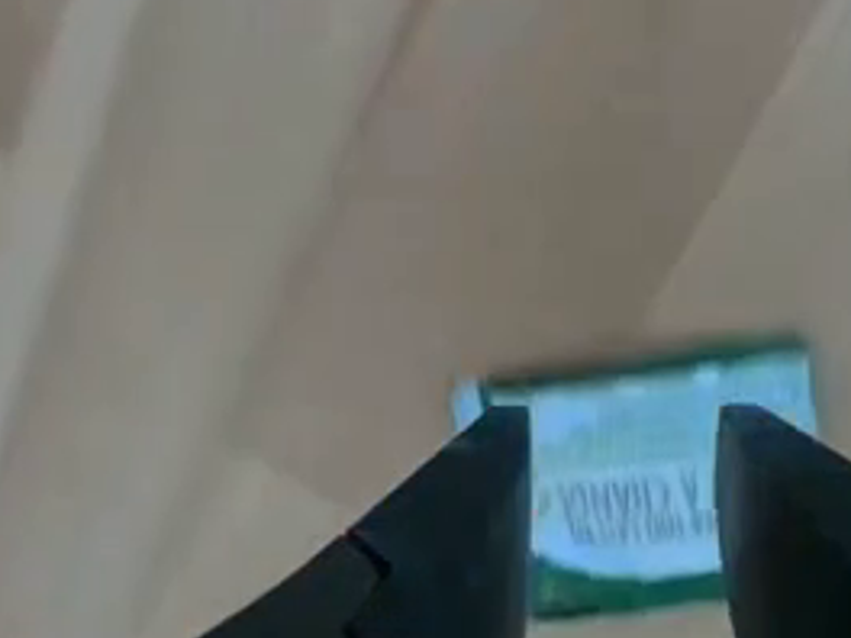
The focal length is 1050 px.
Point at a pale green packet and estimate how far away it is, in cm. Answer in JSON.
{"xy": [626, 555], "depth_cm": 15.0}
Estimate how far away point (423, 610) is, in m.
0.064
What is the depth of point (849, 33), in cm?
13.6
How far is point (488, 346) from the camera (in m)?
0.149
